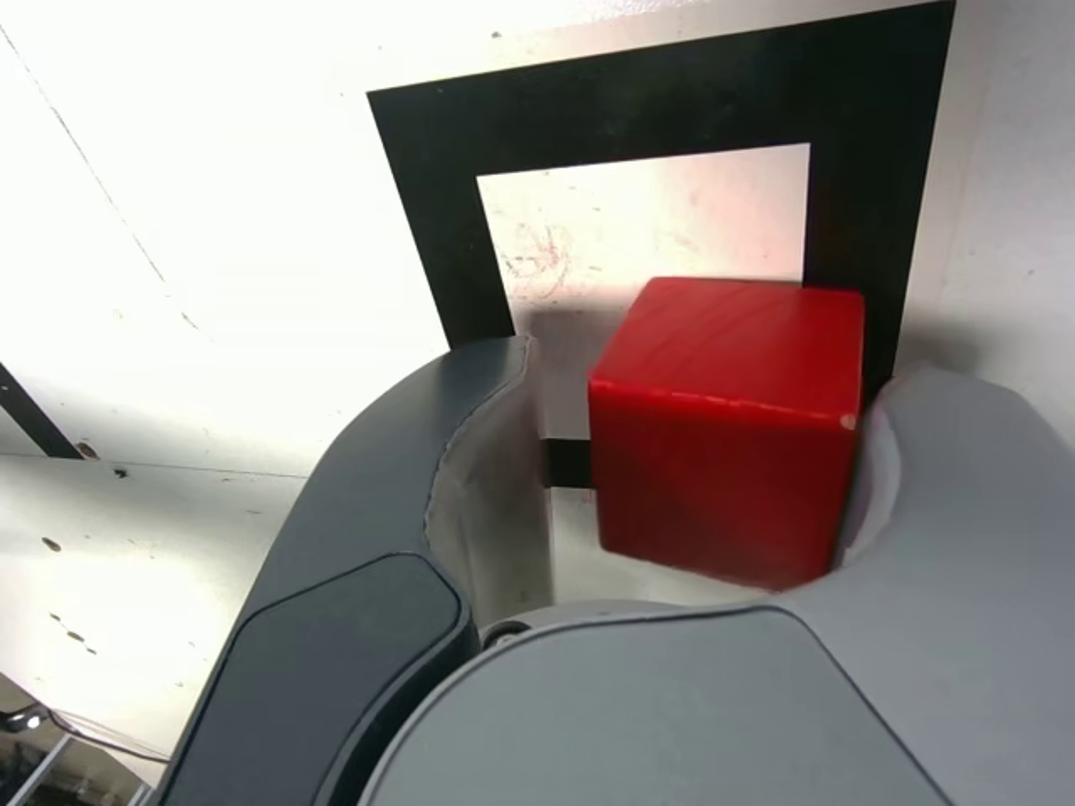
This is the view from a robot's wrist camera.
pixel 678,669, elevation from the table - 9 centimeters
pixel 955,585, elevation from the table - 7 centimeters
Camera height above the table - 12 centimeters
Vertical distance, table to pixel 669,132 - 0 centimeters
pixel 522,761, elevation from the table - 10 centimeters
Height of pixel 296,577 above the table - 8 centimeters
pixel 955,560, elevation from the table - 7 centimeters
